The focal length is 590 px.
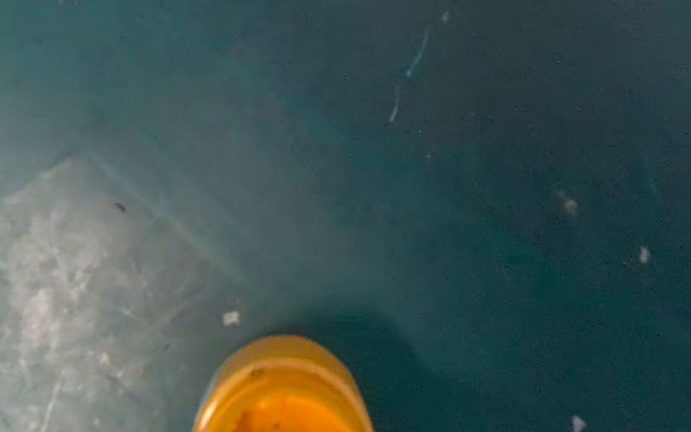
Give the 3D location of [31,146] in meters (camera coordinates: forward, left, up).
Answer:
(0.117, 0.067, 0.014)

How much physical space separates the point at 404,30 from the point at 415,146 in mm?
23

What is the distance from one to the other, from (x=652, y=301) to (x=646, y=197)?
2.0 cm

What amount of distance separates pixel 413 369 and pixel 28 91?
0.098m

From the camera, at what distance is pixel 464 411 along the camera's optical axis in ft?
0.417

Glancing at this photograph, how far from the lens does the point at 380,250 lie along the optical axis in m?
0.125

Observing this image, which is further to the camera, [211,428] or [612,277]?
[612,277]

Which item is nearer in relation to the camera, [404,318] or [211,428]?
[211,428]

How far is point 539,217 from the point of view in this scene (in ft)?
0.423

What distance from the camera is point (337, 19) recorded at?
124mm

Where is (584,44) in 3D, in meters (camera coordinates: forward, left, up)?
(0.130, -0.050, 0.035)

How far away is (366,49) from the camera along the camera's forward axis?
125mm

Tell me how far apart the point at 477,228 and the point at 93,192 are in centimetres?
8.1

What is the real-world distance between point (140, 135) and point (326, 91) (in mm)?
40

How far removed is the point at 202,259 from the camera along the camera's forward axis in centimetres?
12.1

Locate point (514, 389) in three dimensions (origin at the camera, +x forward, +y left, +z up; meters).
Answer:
(0.128, -0.033, -0.032)

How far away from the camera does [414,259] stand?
4.96 inches

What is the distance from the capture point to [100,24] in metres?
0.118

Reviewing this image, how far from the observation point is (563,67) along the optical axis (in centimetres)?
12.9

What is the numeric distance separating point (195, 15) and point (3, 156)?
0.163 feet
